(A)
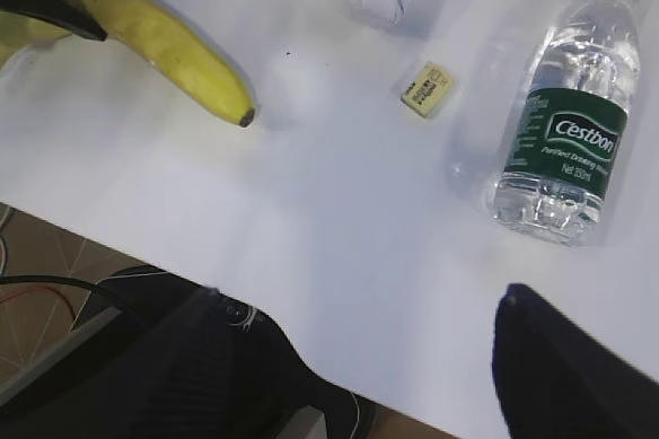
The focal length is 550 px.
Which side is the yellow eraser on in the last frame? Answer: Right.
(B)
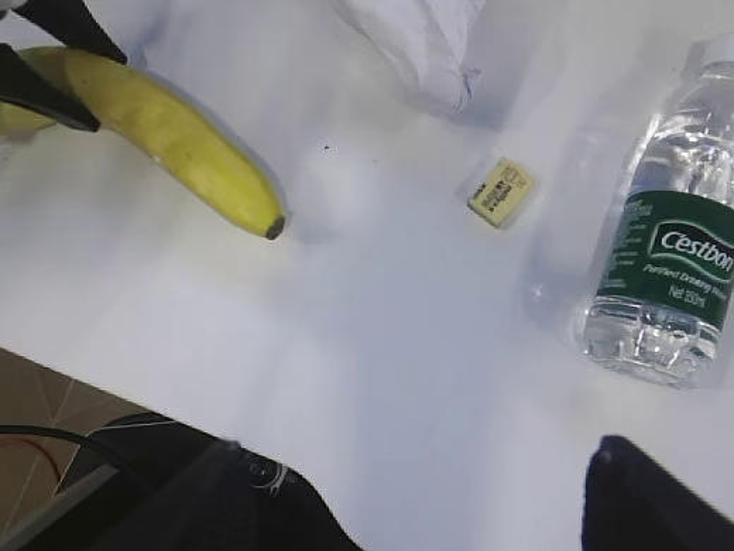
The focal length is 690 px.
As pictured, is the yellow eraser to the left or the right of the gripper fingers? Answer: Right.
